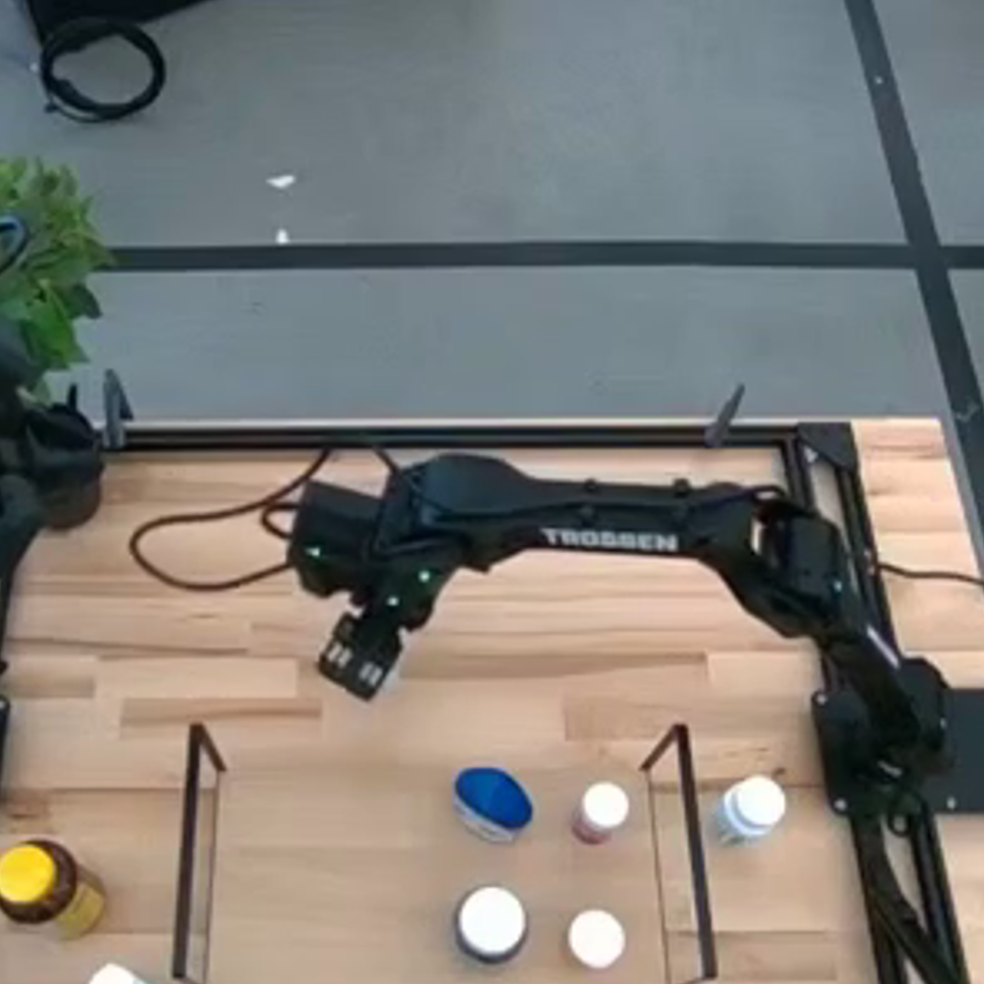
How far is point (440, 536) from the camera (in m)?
0.737
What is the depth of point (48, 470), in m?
0.645
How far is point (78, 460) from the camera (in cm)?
65.6
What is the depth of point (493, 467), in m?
0.747
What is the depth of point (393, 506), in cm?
78.0
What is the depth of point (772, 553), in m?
0.753
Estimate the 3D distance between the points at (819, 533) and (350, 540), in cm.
33.5
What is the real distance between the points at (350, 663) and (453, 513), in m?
0.189
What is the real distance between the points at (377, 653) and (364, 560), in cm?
10.4
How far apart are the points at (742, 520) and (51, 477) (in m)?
0.448
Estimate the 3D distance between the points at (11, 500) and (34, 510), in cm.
1.3
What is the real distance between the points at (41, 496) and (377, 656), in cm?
35.6
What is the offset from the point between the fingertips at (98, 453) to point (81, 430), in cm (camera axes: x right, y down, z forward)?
-0.9, -1.4, -0.7
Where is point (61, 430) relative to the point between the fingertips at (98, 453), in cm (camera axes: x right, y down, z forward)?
-2.0, -1.3, -1.4
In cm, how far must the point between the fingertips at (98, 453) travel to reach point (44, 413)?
4.3
